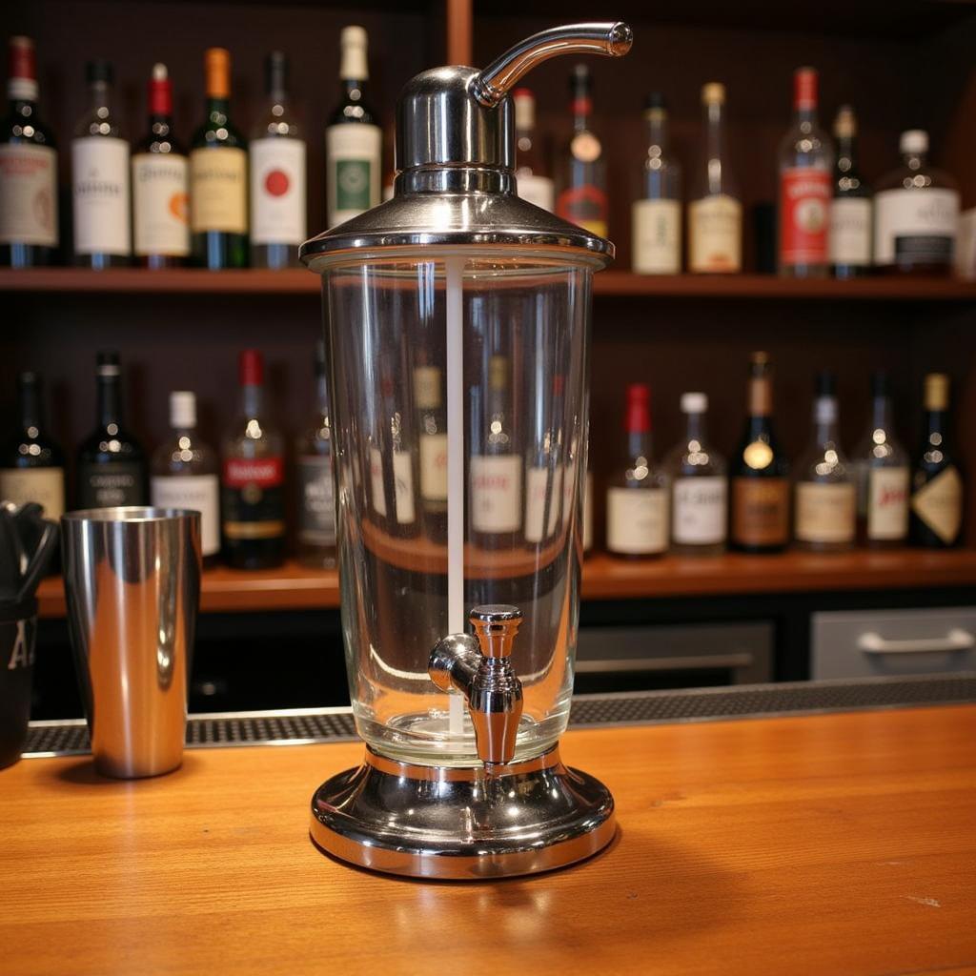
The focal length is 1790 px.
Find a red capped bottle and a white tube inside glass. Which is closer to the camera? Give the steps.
Red capped bottle: pixel (252, 478), depth ≈ 240.8 cm
White tube inside glass: pixel (453, 469), depth ≈ 101.5 cm
Compare the depths: 101.5 < 240.8
Closer to the camera: white tube inside glass
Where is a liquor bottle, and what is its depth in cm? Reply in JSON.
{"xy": [316, 478], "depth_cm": 241.8}
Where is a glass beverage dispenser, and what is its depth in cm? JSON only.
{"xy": [459, 492], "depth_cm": 101.6}
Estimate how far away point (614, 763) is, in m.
1.19
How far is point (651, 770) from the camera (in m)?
1.18
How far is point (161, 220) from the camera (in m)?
2.35
